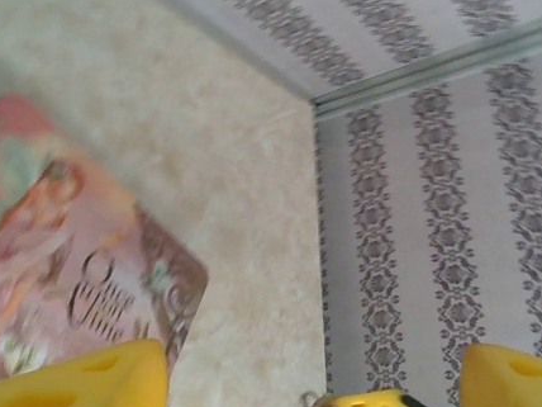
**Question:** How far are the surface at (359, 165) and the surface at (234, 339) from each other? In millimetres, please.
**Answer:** 426mm or so.

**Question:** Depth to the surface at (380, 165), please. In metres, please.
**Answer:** The depth is 0.896m.

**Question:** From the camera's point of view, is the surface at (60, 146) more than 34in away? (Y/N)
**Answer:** N.

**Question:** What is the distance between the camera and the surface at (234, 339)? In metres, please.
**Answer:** Maybe 0.641m.

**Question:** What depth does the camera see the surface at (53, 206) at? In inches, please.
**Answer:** Close to 15.2in.

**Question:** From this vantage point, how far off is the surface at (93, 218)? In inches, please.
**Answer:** 16.2in, roughly.

